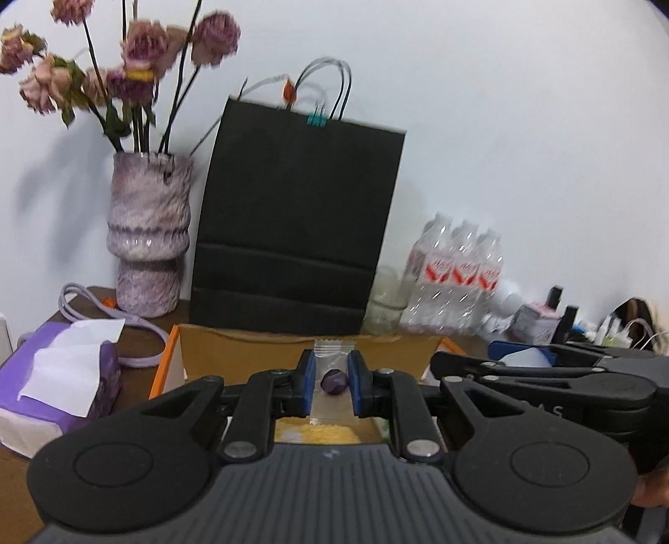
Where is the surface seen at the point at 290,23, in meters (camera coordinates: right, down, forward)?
(-0.072, -0.439, 0.396)

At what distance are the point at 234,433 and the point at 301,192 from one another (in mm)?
375

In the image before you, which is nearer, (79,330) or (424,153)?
(79,330)

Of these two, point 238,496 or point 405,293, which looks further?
point 405,293

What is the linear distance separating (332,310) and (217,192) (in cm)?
23.3

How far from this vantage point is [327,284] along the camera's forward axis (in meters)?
0.445

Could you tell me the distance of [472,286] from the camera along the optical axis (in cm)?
56.6

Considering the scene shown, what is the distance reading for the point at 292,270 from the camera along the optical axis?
0.432m

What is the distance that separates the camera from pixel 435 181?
540 mm

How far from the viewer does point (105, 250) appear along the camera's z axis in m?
0.466

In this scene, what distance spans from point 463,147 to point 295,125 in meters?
0.337

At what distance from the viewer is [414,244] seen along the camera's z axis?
22.72 inches

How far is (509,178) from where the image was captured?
562 mm

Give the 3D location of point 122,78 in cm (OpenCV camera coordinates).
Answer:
(-22.1, -21.2, 21.9)

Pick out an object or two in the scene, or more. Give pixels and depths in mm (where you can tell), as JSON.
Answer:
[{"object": "open orange-rimmed cardboard box", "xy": [234, 356], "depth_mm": 320}, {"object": "clear sachet", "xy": [333, 379]}, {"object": "yellow plush toy", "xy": [322, 433], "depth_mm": 224}, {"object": "black paper bag", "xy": [297, 226], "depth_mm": 417}, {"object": "purple tissue pack", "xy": [54, 377]}]

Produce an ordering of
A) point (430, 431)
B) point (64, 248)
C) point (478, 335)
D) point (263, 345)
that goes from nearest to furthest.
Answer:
point (430, 431) < point (263, 345) < point (64, 248) < point (478, 335)

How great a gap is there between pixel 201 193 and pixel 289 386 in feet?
1.462

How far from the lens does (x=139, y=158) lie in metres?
0.325
